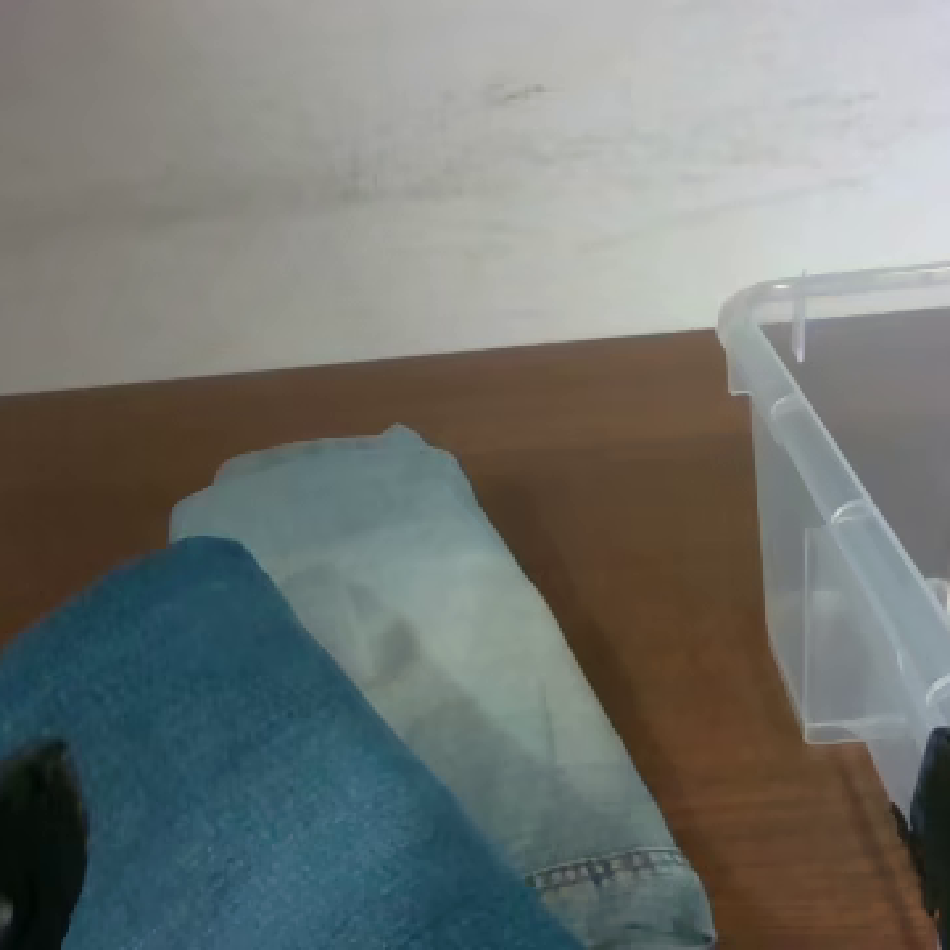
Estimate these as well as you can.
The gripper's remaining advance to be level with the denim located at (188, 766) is 0.09 m.
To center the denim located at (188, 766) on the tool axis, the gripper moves 0.08 m to the left and 0.08 m down.
